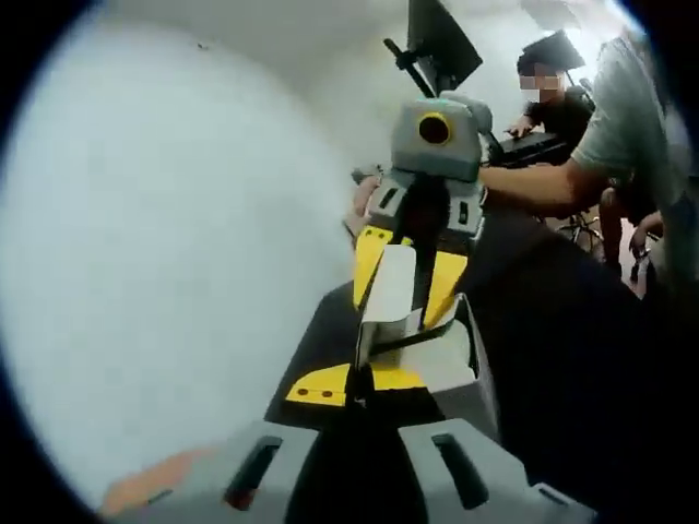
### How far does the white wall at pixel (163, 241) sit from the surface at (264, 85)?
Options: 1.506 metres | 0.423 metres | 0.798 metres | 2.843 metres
1.506 metres

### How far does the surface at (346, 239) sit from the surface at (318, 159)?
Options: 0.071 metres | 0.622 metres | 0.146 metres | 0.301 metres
0.622 metres

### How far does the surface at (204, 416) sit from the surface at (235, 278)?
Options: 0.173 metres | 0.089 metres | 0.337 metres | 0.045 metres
0.337 metres

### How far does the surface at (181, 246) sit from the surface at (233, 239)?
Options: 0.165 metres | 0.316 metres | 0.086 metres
0.165 metres

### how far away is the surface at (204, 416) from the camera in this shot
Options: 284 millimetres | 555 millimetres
284 millimetres

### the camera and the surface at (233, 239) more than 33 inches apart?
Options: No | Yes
No

